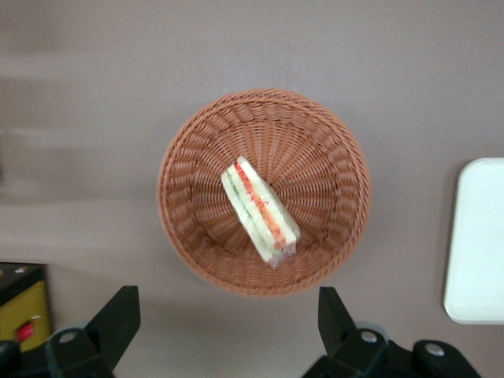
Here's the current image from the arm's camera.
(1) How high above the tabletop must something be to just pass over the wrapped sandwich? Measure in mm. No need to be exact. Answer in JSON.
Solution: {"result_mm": 130}
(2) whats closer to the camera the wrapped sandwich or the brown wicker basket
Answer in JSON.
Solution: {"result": "wrapped sandwich"}
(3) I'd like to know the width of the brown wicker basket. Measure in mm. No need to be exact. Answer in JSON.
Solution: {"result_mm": 289}
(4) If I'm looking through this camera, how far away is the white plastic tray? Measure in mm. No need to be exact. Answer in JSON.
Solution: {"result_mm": 490}
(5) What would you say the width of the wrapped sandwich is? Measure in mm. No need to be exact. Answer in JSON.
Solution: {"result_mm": 56}
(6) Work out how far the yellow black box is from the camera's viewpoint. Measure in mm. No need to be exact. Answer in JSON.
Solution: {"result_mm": 469}
